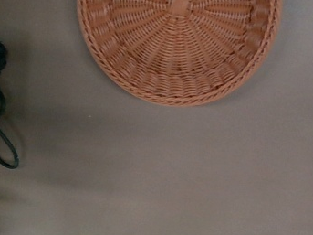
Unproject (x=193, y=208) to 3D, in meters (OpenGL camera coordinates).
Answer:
(0.071, -0.176, -0.676)

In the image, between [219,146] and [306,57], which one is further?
[219,146]

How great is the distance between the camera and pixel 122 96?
2.041ft

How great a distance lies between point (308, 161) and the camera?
24.36 inches

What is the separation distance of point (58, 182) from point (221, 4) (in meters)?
0.439

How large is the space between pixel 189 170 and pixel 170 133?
0.261 feet

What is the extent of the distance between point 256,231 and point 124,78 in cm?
39.3

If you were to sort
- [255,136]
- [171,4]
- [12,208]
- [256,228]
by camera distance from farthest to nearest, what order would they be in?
[12,208] → [256,228] → [255,136] → [171,4]

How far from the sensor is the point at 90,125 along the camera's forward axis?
0.646 meters

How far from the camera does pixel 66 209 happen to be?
2.322 feet

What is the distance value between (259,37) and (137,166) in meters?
0.314

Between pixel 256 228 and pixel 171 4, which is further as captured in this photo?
pixel 256 228

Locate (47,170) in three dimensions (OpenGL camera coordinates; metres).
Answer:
(-0.205, -0.101, -0.685)

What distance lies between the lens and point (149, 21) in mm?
566

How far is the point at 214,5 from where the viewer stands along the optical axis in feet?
1.789

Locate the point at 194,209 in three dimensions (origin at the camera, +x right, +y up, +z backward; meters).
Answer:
(0.073, -0.178, -0.676)

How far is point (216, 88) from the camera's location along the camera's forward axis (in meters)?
0.548

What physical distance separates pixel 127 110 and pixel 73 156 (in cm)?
14.1

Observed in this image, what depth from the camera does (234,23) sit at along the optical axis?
548 millimetres

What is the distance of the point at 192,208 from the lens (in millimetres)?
676

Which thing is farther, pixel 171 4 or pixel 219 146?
pixel 219 146

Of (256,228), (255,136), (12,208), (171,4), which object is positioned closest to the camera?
(171,4)

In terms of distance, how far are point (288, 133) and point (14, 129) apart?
496 millimetres
